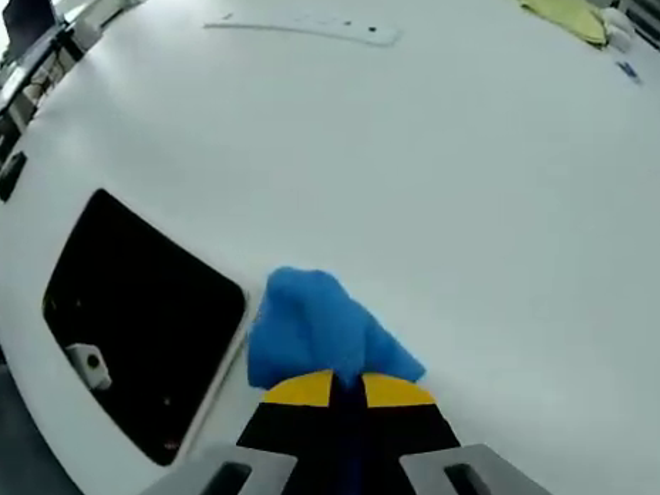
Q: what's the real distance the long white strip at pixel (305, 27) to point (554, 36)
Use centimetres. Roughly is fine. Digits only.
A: 37
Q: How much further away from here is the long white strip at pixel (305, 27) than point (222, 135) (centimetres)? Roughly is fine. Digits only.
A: 5
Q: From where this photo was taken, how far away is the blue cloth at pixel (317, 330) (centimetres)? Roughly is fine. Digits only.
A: 12
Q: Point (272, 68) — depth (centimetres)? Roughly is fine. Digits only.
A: 27
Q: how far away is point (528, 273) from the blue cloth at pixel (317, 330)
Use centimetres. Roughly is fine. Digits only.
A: 15
